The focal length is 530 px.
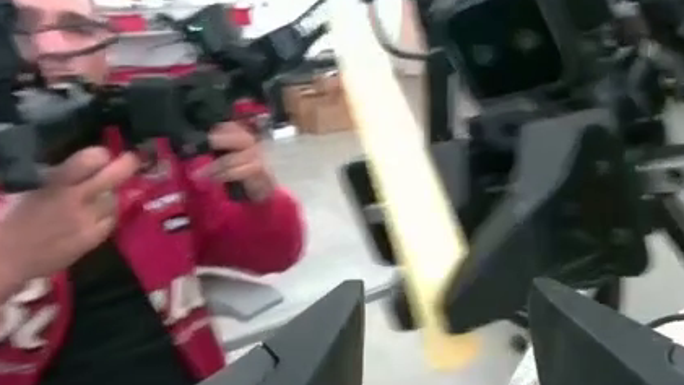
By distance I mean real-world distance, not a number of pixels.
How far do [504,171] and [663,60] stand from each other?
0.089 m

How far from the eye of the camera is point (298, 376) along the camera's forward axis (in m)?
0.065

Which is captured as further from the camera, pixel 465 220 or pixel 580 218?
pixel 465 220

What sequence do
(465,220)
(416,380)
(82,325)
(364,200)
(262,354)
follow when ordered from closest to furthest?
(262,354) → (465,220) → (364,200) → (82,325) → (416,380)

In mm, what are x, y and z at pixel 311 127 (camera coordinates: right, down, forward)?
(-335, -740, 6130)

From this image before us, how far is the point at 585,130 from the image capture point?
0.169m

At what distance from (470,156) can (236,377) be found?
165 millimetres

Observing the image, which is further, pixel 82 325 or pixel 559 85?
pixel 82 325

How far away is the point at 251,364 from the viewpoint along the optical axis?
69 millimetres

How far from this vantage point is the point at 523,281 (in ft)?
0.528

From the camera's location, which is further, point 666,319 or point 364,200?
point 666,319

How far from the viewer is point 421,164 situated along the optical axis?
0.523 ft

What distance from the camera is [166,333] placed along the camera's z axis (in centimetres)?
80.2

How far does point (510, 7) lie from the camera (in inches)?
7.64

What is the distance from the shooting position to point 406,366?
1.906m

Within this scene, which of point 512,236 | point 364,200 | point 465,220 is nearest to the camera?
point 512,236

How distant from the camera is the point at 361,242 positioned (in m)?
3.136

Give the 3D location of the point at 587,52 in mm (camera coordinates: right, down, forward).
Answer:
(96, -54, 197)

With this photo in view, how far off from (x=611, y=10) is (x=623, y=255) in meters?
0.095

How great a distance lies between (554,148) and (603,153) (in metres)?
0.016

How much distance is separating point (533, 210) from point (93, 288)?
0.701m

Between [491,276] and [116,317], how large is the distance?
707mm

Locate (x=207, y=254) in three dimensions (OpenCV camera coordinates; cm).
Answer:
(-21.2, 9.9, 86.1)
